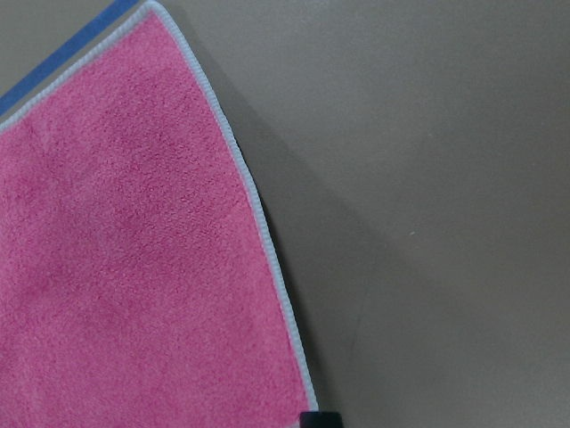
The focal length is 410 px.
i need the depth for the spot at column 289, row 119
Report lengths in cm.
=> From the viewpoint of this photo, the spot at column 289, row 119 is 22.7 centimeters away.
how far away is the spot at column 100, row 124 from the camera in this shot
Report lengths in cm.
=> Measured from the camera, the spot at column 100, row 124 is 25.0 centimeters away.
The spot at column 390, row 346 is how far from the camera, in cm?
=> The picture puts the spot at column 390, row 346 at a depth of 21.7 centimeters.
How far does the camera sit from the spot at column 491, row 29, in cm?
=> The depth of the spot at column 491, row 29 is 20.4 centimeters.
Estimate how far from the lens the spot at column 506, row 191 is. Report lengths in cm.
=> From where the picture was taken, the spot at column 506, row 191 is about 20.4 centimeters away.
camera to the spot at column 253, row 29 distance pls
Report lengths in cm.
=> The depth of the spot at column 253, row 29 is 23.0 centimeters.
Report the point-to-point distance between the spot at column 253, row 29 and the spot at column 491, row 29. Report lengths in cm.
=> The distance separating the spot at column 253, row 29 and the spot at column 491, row 29 is roughly 12.4 centimeters.
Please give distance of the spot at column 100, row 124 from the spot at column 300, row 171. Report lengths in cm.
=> The distance from the spot at column 100, row 124 to the spot at column 300, row 171 is 12.8 centimeters.
